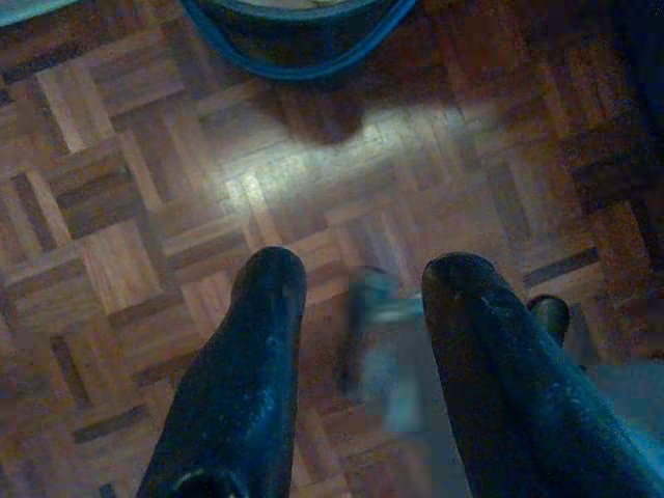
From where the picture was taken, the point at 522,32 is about 0.614 metres away.
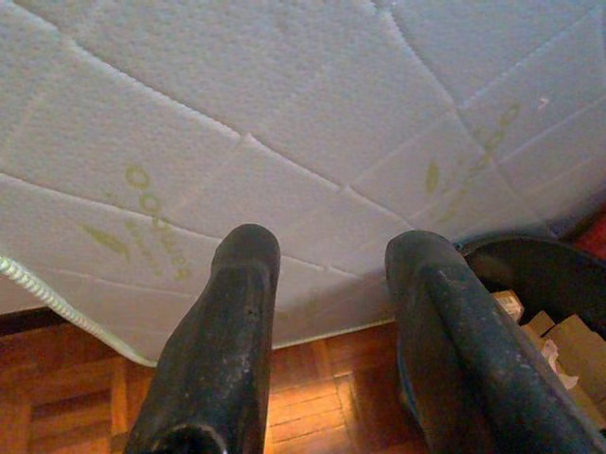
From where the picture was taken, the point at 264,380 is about 0.067 metres away.
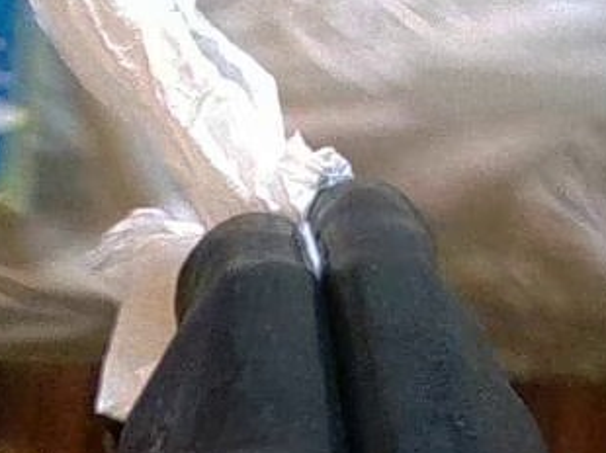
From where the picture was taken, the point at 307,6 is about 0.235 metres away.
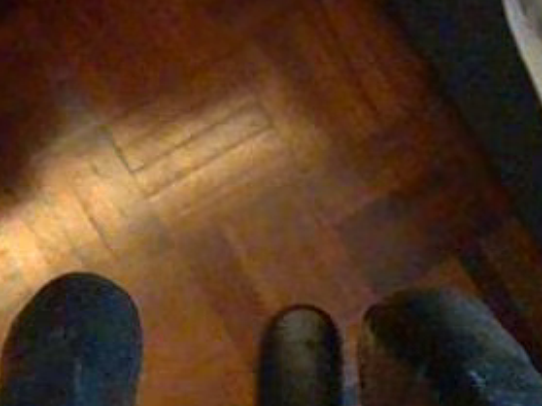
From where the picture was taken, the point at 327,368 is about 0.631 metres away.
